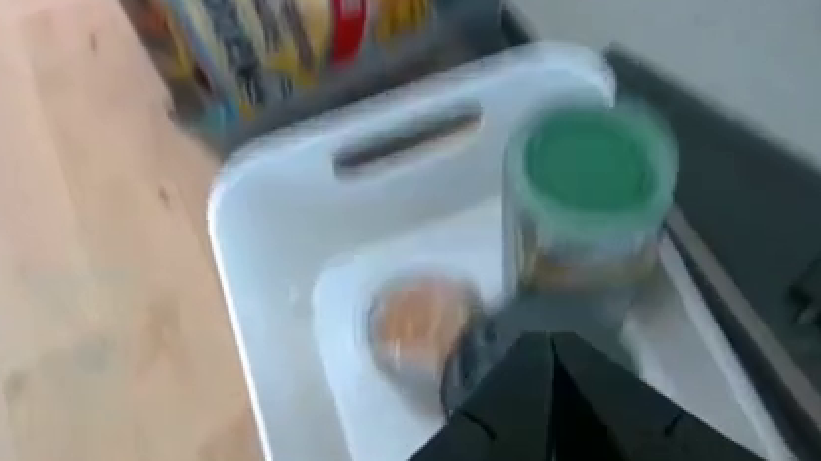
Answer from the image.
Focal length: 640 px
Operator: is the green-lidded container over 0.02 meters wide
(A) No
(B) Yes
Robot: B
